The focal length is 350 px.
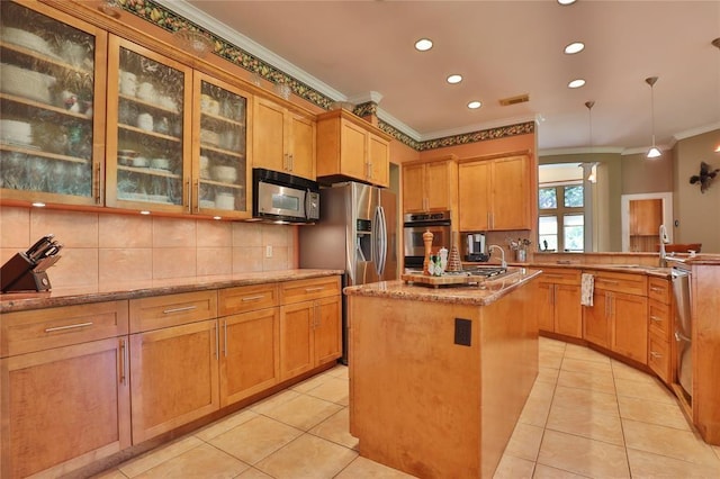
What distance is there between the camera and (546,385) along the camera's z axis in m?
2.85

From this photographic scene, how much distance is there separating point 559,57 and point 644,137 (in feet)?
13.8

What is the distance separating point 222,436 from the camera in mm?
2074

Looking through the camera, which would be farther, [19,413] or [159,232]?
[159,232]

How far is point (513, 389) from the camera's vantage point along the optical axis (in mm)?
2117

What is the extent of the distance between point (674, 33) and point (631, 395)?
306cm

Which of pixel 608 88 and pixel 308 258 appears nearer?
pixel 308 258

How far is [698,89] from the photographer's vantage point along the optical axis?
422 cm

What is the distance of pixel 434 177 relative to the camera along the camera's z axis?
5.23 metres

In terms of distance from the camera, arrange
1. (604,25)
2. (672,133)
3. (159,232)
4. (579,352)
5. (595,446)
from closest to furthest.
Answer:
(595,446)
(159,232)
(604,25)
(579,352)
(672,133)

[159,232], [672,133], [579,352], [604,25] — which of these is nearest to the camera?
[159,232]

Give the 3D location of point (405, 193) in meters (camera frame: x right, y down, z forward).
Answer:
(0.70, -0.70, 5.43)

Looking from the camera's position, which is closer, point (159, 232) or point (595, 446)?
point (595, 446)

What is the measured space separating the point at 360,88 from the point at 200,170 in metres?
2.32

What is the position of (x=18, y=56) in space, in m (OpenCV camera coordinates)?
(-1.65, -0.88, 1.69)

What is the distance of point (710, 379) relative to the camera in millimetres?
2039

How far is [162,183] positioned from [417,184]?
3787 millimetres

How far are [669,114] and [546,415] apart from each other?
17.0ft

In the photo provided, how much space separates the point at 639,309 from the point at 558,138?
13.5 feet

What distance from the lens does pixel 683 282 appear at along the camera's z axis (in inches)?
88.5

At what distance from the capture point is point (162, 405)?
1910 mm

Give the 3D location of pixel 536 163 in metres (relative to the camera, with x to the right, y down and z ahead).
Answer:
(2.46, -1.06, 4.90)

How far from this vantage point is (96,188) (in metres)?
1.90
